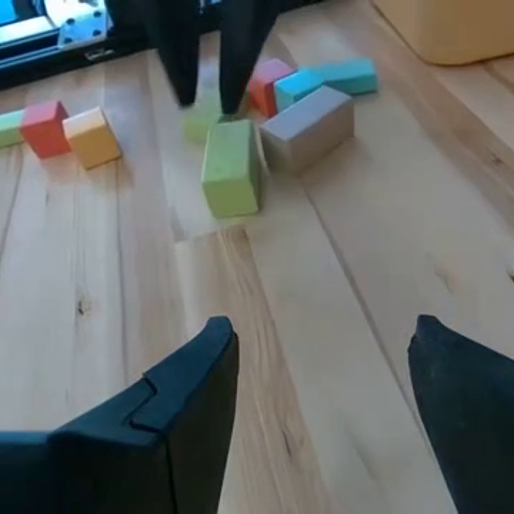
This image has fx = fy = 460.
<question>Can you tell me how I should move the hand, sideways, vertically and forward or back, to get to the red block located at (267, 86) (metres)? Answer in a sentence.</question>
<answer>It needs 0.020 meters to the left, 0.060 meters up and 0.263 meters forward.</answer>
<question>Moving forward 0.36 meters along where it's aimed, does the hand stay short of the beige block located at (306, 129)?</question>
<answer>no</answer>
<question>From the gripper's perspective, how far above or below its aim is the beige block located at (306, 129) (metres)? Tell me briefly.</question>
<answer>About 0.034 meters up.</answer>
